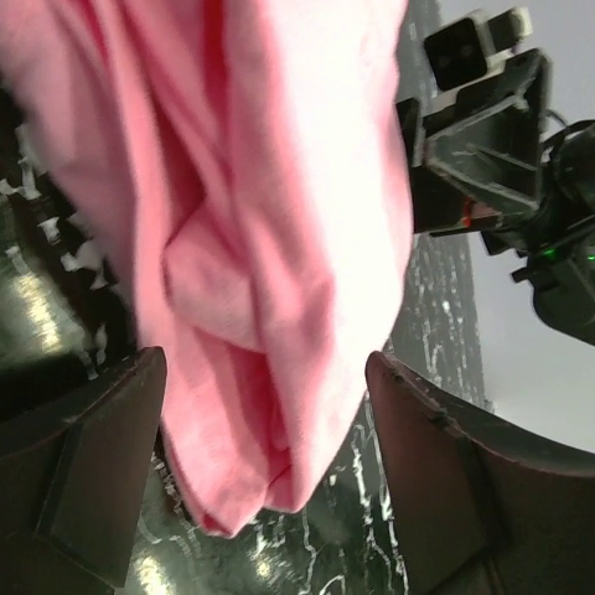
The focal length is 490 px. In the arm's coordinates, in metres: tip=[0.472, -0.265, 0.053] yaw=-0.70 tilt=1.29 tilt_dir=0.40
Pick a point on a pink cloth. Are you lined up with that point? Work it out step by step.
Pink cloth: at (246, 186)
Where the gripper would land if it went straight down: (195, 365)
Offset right in the image ~ -0.018 m (measured parallel to the ground, though from here the point appears right of the landing spot)
Offset up in the image ~ 0.051 m
Image right, in the arm's axes = (cos(yaw), sin(yaw)) = (cos(-0.70), sin(-0.70)) = (0.765, -0.644)
Image up, in the arm's axes = (-sin(yaw), cos(yaw)) = (0.644, 0.765)
Move = offset right * image right + offset up * image up = -0.018 * (0.765, -0.644) + 0.051 * (0.644, 0.765) = (0.019, 0.051) m
Goal = tip + move = (0.472, -0.265) + (0.019, 0.051) = (0.491, -0.214) m
Distance to move = sqrt(0.019**2 + 0.051**2) = 0.054 m
Lined up (within 0.02 m)? 0.054 >= 0.02, so no
